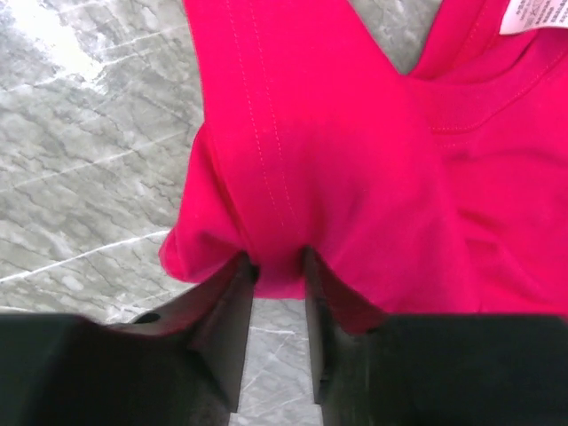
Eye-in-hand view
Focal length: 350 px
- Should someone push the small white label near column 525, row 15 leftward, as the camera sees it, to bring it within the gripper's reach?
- yes
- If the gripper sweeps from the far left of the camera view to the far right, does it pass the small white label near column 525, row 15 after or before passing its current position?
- after
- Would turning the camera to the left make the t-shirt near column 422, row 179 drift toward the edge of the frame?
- yes
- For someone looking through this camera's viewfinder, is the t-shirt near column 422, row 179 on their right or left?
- right
